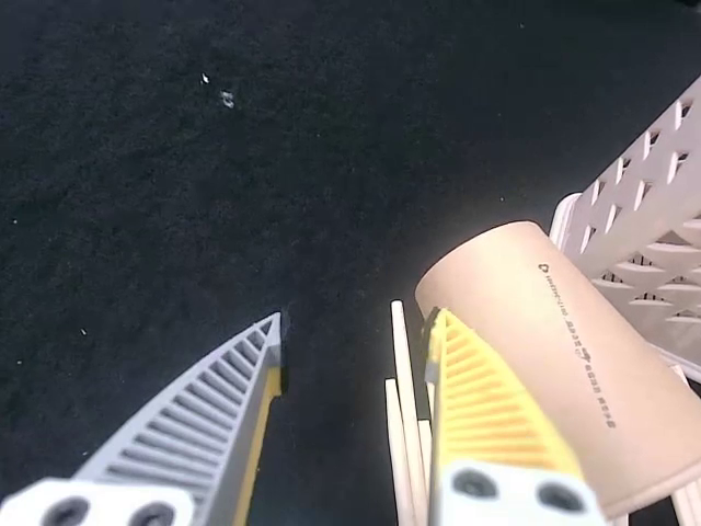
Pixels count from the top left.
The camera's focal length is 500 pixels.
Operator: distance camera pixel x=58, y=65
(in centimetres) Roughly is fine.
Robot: 24 cm.
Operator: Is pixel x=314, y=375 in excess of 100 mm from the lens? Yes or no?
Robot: yes
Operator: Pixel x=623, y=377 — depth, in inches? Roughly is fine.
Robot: Its depth is about 5 in.
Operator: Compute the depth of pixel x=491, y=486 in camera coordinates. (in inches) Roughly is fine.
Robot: Maybe 3 in.
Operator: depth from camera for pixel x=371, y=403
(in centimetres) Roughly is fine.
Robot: Looks like 19 cm.
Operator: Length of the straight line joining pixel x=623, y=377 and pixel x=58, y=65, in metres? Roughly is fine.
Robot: approx 0.26 m
